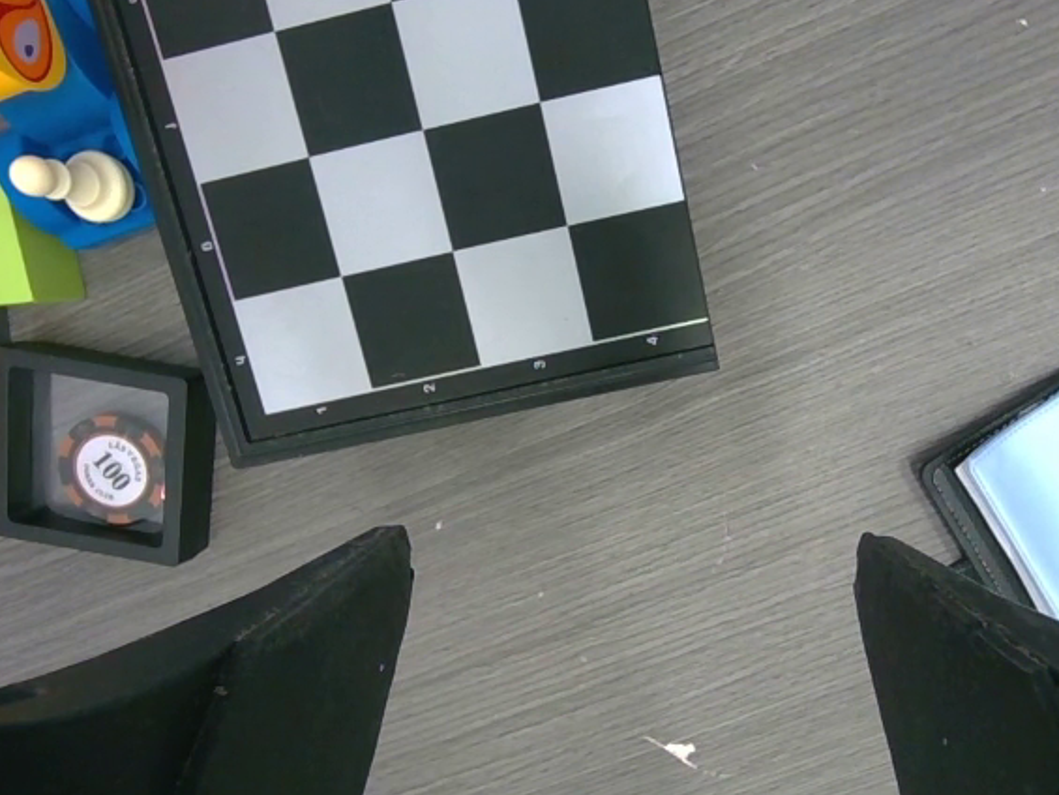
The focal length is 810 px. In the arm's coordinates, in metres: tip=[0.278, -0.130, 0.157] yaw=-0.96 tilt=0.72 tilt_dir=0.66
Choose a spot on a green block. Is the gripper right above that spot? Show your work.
Green block: pixel (17, 267)
Going straight down, the gripper lands at: (651, 435)
Offset right in the image ≈ -0.208 m
Offset up in the image ≈ 0.059 m
Image right, in the arm's axes = (cos(yaw), sin(yaw)) = (cos(-0.96), sin(-0.96)) = (0.574, -0.819)
Image up, in the arm's axes = (-sin(yaw), cos(yaw)) = (0.819, 0.574)
Move = offset right · image right + offset up · image up = -0.208 · (0.574, -0.819) + 0.059 · (0.819, 0.574) = (-0.071, 0.204) m
Goal = tip + move = (0.278, -0.130) + (-0.071, 0.204) = (0.207, 0.074) m
Distance to move = √((-0.071)² + 0.204²) = 0.216 m
Lined up (within 0.02 m)? 0.216 ≥ 0.02, so no
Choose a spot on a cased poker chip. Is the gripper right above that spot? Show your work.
Cased poker chip: pixel (111, 445)
Going straight down, the gripper lands at: (651, 435)
Offset right in the image ≈ -0.194 m
Offset up in the image ≈ -0.003 m
Image right, in the arm's axes = (cos(yaw), sin(yaw)) = (cos(-0.96), sin(-0.96)) = (0.574, -0.819)
Image up, in the arm's axes = (-sin(yaw), cos(yaw)) = (0.819, 0.574)
Move = offset right · image right + offset up · image up = -0.194 · (0.574, -0.819) + (-0.003) · (0.819, 0.574) = (-0.114, 0.157) m
Goal = tip + move = (0.278, -0.130) + (-0.114, 0.157) = (0.164, 0.027) m
Distance to move = √((-0.114)² + 0.157²) = 0.194 m
Lined up (within 0.02 m)? 0.194 ≥ 0.02, so no
